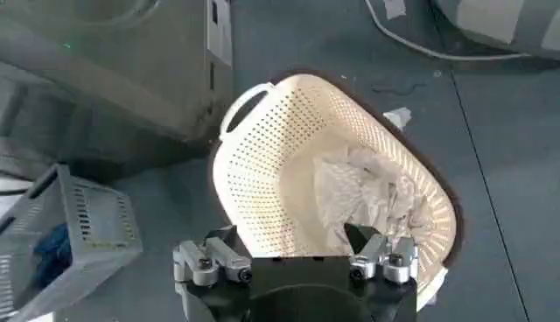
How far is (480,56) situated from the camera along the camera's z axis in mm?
593

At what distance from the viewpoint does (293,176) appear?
627 millimetres

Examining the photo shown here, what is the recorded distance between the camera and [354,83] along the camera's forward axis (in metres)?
0.692
